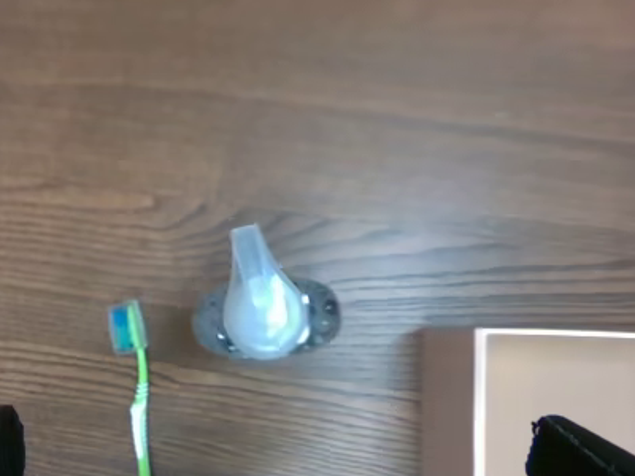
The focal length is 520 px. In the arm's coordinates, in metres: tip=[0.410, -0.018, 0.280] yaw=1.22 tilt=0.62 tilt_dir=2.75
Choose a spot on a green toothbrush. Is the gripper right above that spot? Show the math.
Green toothbrush: pixel (129, 341)
Going straight down, the gripper lands at: (266, 358)
Gap right in the image ≈ -0.098 m
Gap up in the image ≈ 0.011 m
Image right, in the arm's axes = (cos(yaw), sin(yaw)) = (cos(1.22), sin(1.22)) = (0.344, 0.939)
Image up, in the arm's axes = (-sin(yaw), cos(yaw)) = (-0.939, 0.344)
Move = gap right × image right + gap up × image up = -0.098 × (0.344, 0.939) + 0.011 × (-0.939, 0.344) = (-0.044, -0.088) m
Goal = tip + move = (0.410, -0.018) + (-0.044, -0.088) = (0.366, -0.106) m
Distance to move = √((-0.044)² + (-0.088)²) = 0.098 m
Lined up (within 0.02 m)? 0.098 ≥ 0.02, so no
